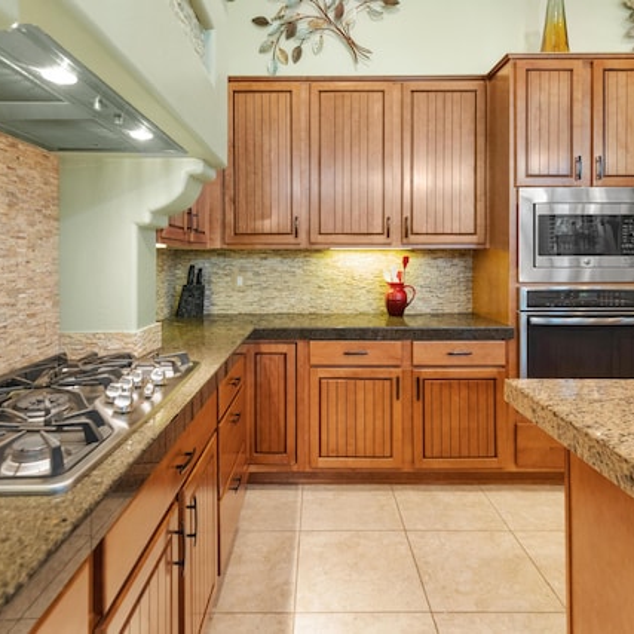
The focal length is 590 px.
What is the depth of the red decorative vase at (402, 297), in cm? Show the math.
Endpoints: (400, 282), (400, 317)
Physical size ≈ 21.9 cm
Apparent size = 317 − 282 = 35 px
Depth = focal length × physical size / apparent size = 590 × 21.9 / 35 = 369.2 cm
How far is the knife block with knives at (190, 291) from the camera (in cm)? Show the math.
Endpoints: (201, 267), (188, 318)
Physical size ≈ 33.6 cm
Apparent size = √((201 − 188)² + (318 − 267)²) = 53 px
Depth = focal length × physical size / apparent size = 590 × 33.6 / 53 = 374.0 cm
